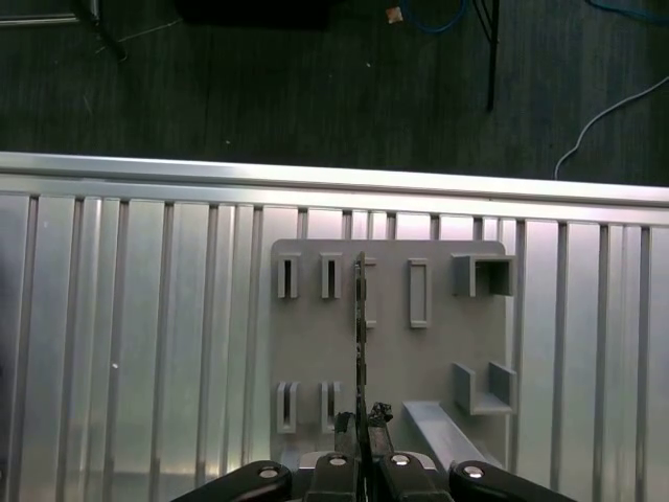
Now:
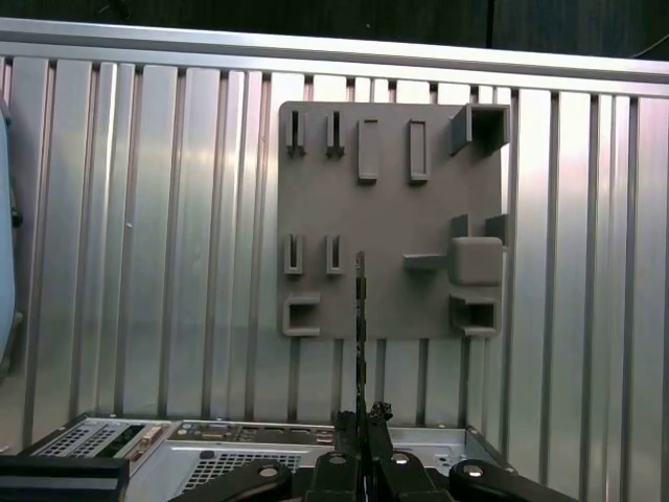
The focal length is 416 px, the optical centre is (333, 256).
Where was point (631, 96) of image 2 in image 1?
[643, 226]
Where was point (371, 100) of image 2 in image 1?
[369, 236]
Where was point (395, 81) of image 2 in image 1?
[394, 213]
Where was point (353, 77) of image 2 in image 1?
[350, 210]
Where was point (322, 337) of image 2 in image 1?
hidden
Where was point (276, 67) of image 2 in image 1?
[268, 200]
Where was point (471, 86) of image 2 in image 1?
[475, 217]
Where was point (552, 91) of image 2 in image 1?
[560, 221]
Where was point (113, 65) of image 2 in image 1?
[97, 199]
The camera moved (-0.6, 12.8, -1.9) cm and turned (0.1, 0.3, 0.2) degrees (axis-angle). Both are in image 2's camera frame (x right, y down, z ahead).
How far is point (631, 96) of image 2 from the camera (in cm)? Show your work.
Match in image 1: (643, 226)
Lens distortion: small
With the camera's turn undone = (643, 226) rotated by (-0.1, -0.3, -0.2) degrees = (639, 226)
Parallax in y = 226 − 96 = 130 px
Pixels from centre = 226 − 256 = -30 px
Depth = (focal length × move down − pixels from centre × move ahead) ÷ parallax = (416 × 12.8 − (-30) × (-1.9)) ÷ 130 = (5324.8 − 57) ÷ 130 = 5267.8 ÷ 130 = 40.5 cm
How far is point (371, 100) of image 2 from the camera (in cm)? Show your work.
Match in image 1: (369, 236)
Lens distortion: small
With the camera's turn undone = (369, 236) rotated by (-0.1, -0.3, -0.2) degrees = (367, 237)
Parallax in y = 237 − 100 = 137 px
Pixels from centre = 237 − 256 = -19 px
Depth = (focal length × move down − pixels from centre × move ahead) ÷ parallax = (416 × 12.8 − (-19) × (-1.9)) ÷ 137 = (5324.8 − 36.1) ÷ 137 = 5288.7 ÷ 137 = 38.6 cm
